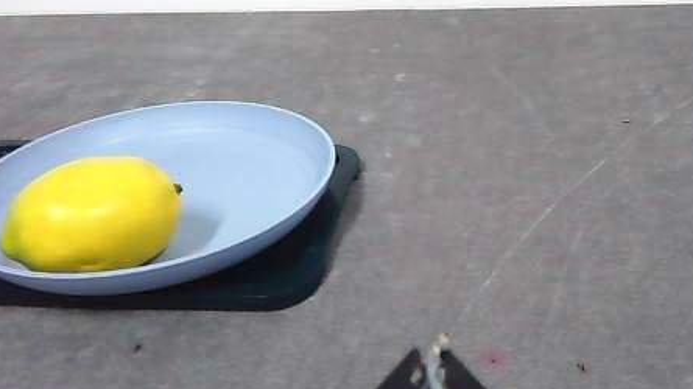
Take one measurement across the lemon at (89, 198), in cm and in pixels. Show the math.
True span: about 5.4 cm
Opposite edges: (89, 157), (89, 271)
Span in pixels = 271 - 157 = 114 px
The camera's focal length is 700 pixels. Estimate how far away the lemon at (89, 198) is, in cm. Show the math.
Distance = focal length * true span / span in pixels = 700 * 5.4 / 114 = 33.2 cm
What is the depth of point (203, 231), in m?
0.38
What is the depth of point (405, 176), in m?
0.44
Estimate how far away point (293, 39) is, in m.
0.67
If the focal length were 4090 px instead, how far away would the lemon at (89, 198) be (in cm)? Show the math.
Distance = focal length * true span / span in pixels = 4090 * 5.4 / 114 = 193.7 cm
